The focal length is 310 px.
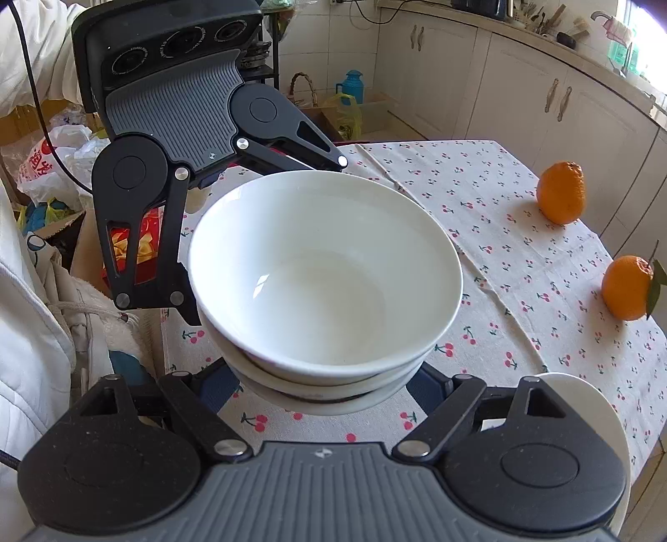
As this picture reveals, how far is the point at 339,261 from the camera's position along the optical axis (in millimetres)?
151

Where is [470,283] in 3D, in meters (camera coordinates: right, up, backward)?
(0.142, 0.002, -0.277)

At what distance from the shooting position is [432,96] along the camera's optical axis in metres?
1.259

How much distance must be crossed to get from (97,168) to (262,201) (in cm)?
8.7

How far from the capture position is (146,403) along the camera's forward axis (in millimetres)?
85

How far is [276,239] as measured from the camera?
0.142 metres

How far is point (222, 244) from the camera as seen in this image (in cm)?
12.0

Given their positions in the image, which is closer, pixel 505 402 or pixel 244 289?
pixel 505 402

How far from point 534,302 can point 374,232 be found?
0.761ft

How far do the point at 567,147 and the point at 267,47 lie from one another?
53.18 inches

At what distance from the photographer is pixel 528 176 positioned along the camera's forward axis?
42.0 centimetres

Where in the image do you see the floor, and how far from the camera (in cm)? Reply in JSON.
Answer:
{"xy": [394, 131], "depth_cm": 163.1}

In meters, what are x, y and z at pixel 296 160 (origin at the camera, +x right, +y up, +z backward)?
(-0.015, 0.074, -0.172)

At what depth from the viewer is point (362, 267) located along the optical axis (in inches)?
5.88

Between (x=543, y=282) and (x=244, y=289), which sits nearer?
(x=244, y=289)

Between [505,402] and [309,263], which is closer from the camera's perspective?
[505,402]

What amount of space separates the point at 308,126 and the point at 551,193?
35.6 cm

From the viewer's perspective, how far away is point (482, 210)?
34.9 centimetres
